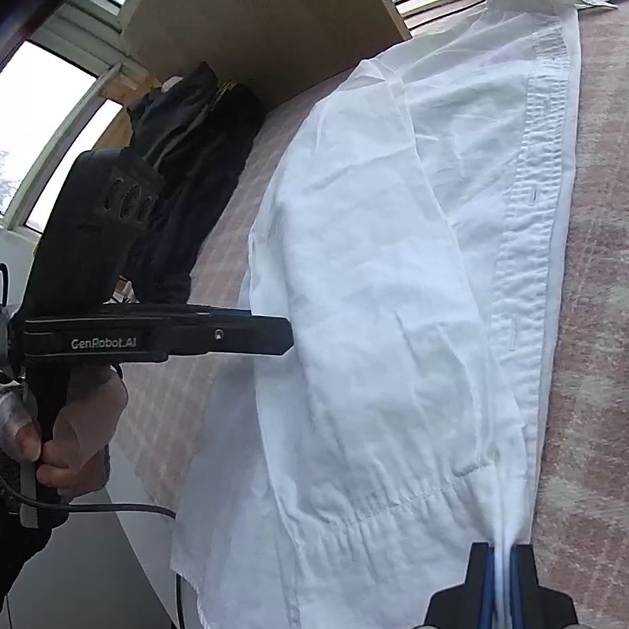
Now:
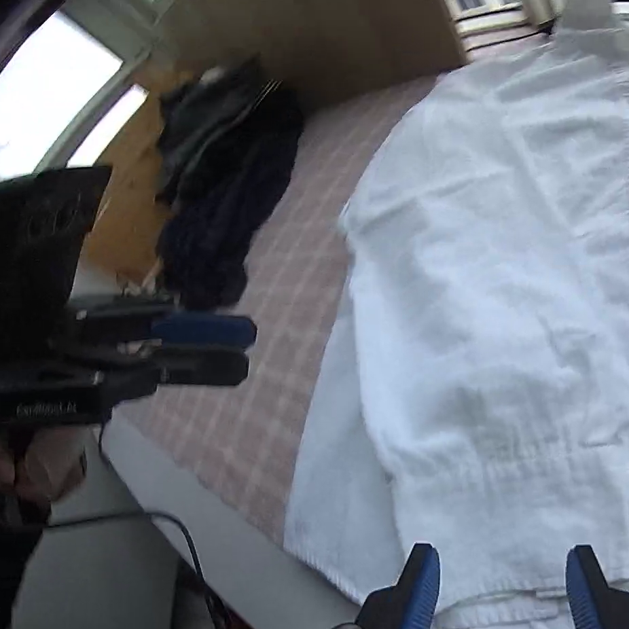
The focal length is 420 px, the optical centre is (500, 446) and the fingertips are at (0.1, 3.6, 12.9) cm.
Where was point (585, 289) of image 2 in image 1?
[452, 289]
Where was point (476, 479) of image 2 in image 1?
[355, 537]
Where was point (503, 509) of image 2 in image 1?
[386, 569]
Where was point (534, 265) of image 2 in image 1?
[401, 262]
